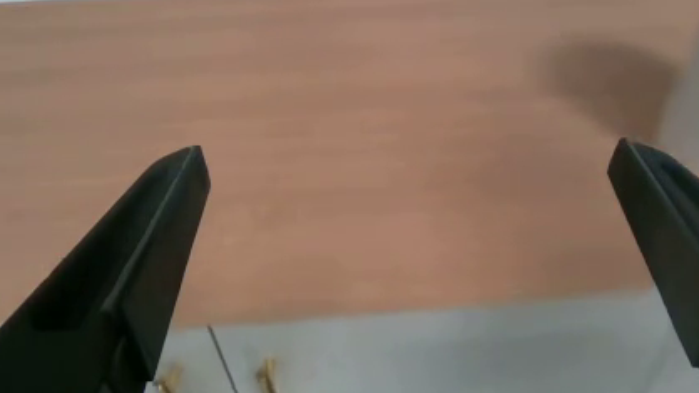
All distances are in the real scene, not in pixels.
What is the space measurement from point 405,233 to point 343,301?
81 millimetres

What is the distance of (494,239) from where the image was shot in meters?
0.429

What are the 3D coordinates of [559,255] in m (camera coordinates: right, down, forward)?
(0.164, 0.045, 0.414)

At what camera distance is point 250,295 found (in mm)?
402

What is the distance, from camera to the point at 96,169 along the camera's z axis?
1.693ft

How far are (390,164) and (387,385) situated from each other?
0.203 meters

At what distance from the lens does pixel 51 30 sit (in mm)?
738

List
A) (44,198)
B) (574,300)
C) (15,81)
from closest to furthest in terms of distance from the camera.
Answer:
1. (574,300)
2. (44,198)
3. (15,81)

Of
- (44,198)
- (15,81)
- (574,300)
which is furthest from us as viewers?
(15,81)

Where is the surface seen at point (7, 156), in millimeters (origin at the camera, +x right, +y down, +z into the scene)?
(-332, -39, 539)

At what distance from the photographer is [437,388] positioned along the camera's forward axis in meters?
0.514

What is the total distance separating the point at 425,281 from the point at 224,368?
179 millimetres

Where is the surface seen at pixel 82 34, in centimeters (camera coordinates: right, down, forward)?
(-35.1, -21.5, 72.6)

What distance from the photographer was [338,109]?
22.40 inches

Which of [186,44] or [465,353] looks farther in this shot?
[186,44]

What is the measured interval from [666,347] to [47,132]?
0.652m

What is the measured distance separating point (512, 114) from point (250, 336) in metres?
0.338

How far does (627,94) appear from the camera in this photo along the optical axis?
0.567 m

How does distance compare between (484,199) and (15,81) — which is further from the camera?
(15,81)

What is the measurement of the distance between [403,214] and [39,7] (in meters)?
0.672

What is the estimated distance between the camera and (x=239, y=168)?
508mm

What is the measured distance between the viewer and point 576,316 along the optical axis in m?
0.440

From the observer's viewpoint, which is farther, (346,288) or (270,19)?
(270,19)
